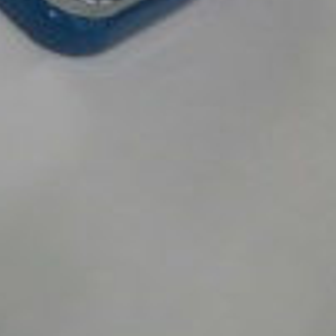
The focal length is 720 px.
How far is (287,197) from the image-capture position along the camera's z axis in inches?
7.87

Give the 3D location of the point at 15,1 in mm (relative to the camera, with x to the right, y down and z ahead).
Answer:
(-42, -46, 194)

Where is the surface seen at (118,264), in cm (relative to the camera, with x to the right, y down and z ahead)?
(-1.2, 2.2, 16.6)

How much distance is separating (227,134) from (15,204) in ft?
0.221

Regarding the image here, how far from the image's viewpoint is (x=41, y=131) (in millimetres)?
179

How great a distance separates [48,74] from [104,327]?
7.2cm

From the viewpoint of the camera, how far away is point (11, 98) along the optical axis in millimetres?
182

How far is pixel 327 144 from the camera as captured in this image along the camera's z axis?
21.8cm

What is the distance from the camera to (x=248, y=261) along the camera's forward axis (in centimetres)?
18.2

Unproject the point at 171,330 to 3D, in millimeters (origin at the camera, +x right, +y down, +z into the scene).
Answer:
(0, 35, 162)

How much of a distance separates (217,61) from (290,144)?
33mm

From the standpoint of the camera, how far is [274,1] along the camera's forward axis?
25.2 cm

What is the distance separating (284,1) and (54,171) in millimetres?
118

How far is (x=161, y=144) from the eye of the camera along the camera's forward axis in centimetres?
19.3

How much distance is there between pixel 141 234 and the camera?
0.174 meters

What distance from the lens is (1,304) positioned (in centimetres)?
14.8
